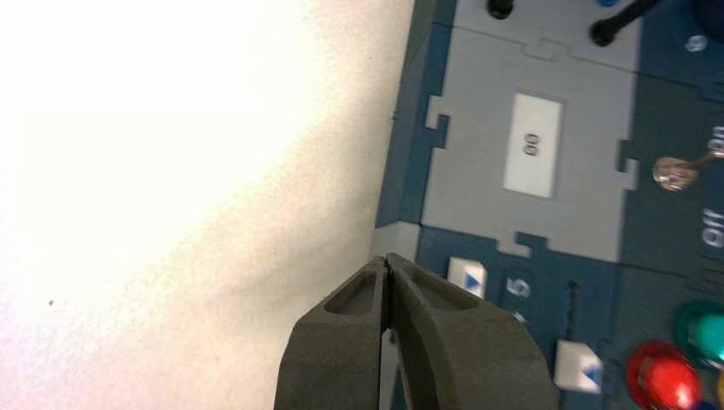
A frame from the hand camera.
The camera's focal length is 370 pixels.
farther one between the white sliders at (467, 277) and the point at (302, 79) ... the point at (302, 79)
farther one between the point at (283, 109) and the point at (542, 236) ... the point at (283, 109)
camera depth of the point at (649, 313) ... 7in
